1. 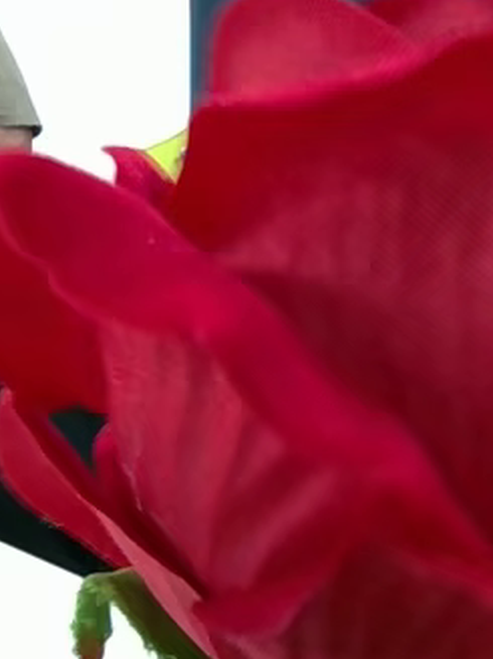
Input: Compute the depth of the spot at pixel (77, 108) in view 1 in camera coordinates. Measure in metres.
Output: 2.51
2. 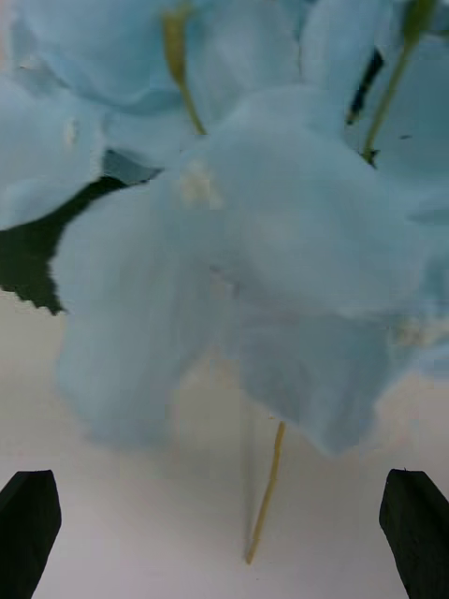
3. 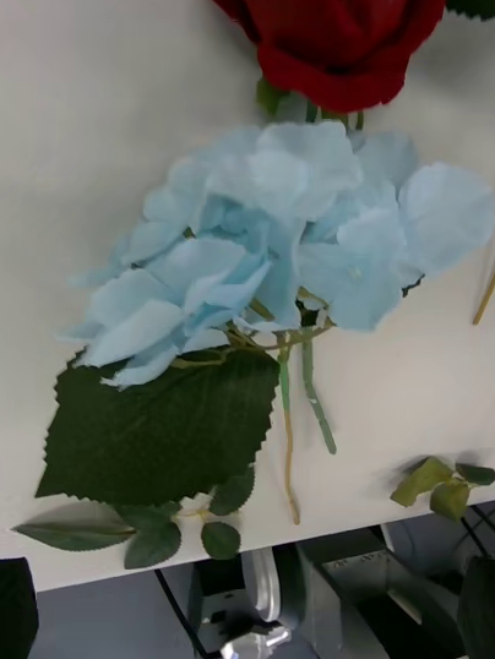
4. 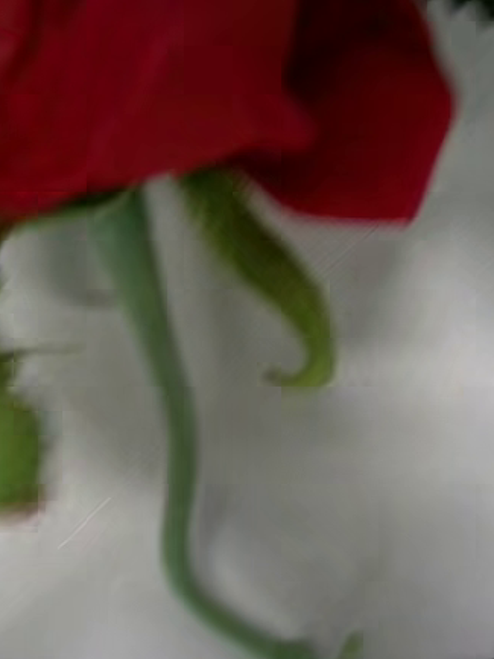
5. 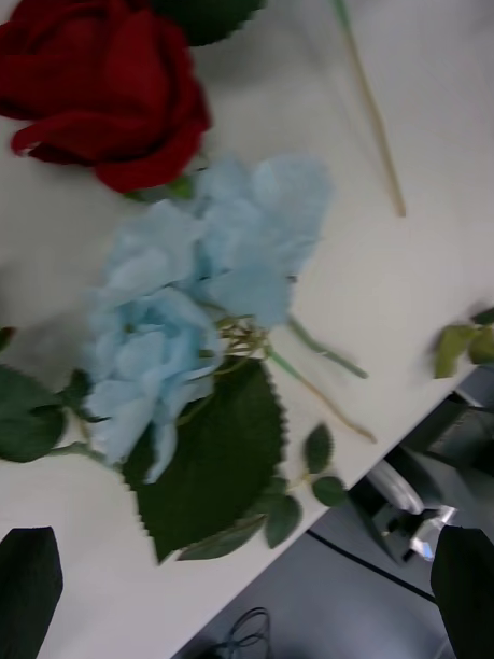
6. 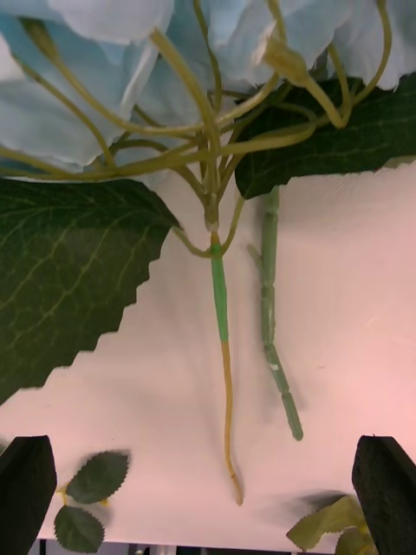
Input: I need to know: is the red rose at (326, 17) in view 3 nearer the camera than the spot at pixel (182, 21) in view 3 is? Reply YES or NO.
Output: YES
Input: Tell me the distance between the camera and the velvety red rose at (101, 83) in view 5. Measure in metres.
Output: 0.15
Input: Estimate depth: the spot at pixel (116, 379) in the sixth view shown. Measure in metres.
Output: 0.18
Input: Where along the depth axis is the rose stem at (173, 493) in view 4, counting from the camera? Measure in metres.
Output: 0.08
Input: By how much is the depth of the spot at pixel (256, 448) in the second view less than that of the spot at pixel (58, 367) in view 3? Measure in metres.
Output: 0.07
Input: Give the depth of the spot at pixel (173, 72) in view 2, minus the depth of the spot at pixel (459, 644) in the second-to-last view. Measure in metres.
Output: -0.03
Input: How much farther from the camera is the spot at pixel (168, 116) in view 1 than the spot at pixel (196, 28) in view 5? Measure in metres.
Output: 2.52
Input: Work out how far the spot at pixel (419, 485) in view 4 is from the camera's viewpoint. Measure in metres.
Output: 0.09
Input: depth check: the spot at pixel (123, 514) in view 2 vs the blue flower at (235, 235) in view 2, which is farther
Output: spot at pixel (123, 514) in view 2
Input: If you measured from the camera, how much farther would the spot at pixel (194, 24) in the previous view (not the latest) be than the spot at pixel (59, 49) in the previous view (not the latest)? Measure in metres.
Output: 0.02
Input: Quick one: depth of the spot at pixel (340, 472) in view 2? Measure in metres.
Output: 0.18
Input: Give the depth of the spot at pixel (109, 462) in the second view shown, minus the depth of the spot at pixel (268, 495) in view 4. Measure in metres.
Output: 0.09
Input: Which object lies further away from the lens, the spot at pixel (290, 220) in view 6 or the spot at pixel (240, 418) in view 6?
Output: spot at pixel (240, 418) in view 6
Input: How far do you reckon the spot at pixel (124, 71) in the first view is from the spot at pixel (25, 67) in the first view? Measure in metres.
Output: 0.32
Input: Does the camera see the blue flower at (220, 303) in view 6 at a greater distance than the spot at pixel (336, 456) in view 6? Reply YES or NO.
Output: NO
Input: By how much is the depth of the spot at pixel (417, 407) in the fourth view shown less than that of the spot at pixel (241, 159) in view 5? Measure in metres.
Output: 0.16
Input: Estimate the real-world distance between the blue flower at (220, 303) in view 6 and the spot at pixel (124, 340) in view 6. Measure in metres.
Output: 0.05
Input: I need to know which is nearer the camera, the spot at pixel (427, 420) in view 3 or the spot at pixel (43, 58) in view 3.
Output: spot at pixel (43, 58) in view 3
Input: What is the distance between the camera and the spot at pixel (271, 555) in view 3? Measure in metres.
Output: 0.60
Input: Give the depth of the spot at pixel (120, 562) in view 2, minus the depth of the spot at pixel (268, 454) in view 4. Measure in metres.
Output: 0.12
